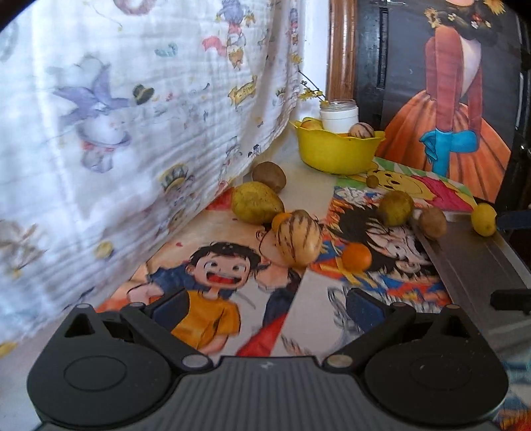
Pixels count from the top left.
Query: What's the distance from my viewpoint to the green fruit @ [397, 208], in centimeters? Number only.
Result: 31.3
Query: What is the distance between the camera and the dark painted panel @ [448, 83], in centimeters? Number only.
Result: 56.3
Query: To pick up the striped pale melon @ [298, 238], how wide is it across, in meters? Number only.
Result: 0.048
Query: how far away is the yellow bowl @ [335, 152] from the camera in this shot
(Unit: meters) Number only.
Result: 0.449
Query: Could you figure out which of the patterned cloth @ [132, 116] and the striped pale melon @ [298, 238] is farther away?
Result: striped pale melon
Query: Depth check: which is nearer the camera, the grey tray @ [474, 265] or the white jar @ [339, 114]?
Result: grey tray
